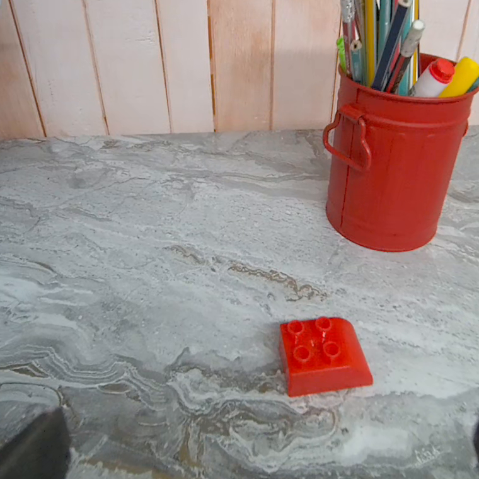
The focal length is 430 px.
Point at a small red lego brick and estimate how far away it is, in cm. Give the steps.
Location: (319, 344)
Opposite edges: (282, 360), (360, 348)
Span in pixels = sqrt((360 - 282)^2 + (360 - 348)^2) = 79 px
Physical span: about 4.4 cm
Distance = focal length * physical span / span in pixels = 430 * 4.4 / 79 = 23.9 cm
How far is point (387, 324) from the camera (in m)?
0.266
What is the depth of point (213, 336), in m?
0.256
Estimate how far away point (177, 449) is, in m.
0.205
